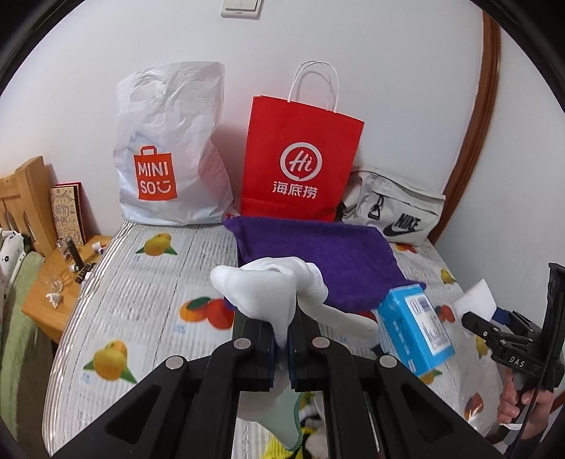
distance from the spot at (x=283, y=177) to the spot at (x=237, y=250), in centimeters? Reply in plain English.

The direct distance between the spot at (x=283, y=177) and the spot at (x=237, y=250) works out to 18.4cm.

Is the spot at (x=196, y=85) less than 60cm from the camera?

Yes.

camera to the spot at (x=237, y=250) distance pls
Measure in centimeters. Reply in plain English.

The spot at (x=237, y=250) is at a depth of 37.0cm.

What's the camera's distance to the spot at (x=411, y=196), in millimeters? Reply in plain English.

The distance from the camera to the spot at (x=411, y=196) is 492mm.

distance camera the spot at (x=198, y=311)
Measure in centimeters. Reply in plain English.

The spot at (x=198, y=311) lies at roughly 29.9cm from the camera.

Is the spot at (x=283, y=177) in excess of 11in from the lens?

Yes.

